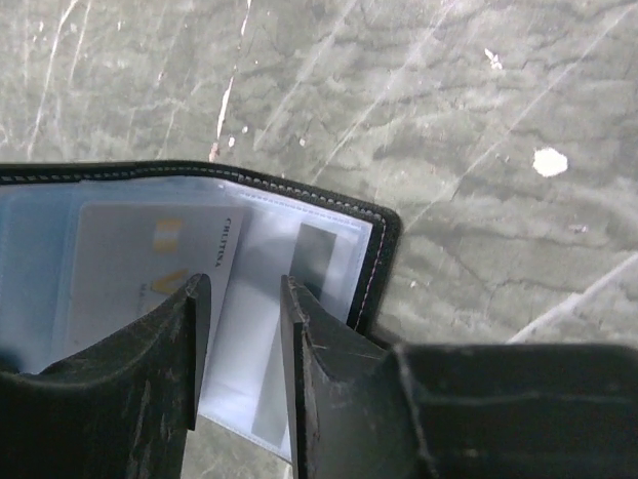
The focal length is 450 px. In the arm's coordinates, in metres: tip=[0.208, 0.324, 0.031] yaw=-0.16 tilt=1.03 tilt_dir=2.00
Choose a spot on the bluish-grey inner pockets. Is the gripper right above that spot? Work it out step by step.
Bluish-grey inner pockets: pixel (4, 264)
Where the gripper would land: (290, 277)
Offset right in the image ≈ -0.017 m
Offset up in the image ≈ 0.013 m
Image right, in the arm's axes = (cos(yaw), sin(yaw)) = (cos(-0.16), sin(-0.16)) = (0.987, -0.159)
Image up, in the arm's axes = (-sin(yaw), cos(yaw)) = (0.159, 0.987)
Move = offset right × image right + offset up × image up = -0.017 × (0.987, -0.159) + 0.013 × (0.159, 0.987) = (-0.015, 0.016) m
Goal = tip + move = (0.208, 0.324) + (-0.015, 0.016) = (0.193, 0.340) m
Distance to move = √((-0.015)² + 0.016²) = 0.022 m
Lined up (within 0.02 m)? 0.022 ≥ 0.02, so no
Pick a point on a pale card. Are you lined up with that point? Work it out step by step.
Pale card: pixel (137, 258)
Where the gripper would land: (290, 277)
Offset right in the image ≈ -0.016 m
Offset up in the image ≈ 0.011 m
Image right, in the arm's axes = (cos(yaw), sin(yaw)) = (cos(-0.16), sin(-0.16)) = (0.987, -0.159)
Image up, in the arm's axes = (-sin(yaw), cos(yaw)) = (0.159, 0.987)
Move = offset right × image right + offset up × image up = -0.016 × (0.987, -0.159) + 0.011 × (0.159, 0.987) = (-0.014, 0.013) m
Goal = tip + move = (0.208, 0.324) + (-0.014, 0.013) = (0.194, 0.337) m
Distance to move = √((-0.014)² + 0.013²) = 0.019 m
Lined up (within 0.02 m)? 0.019 < 0.02, so yes
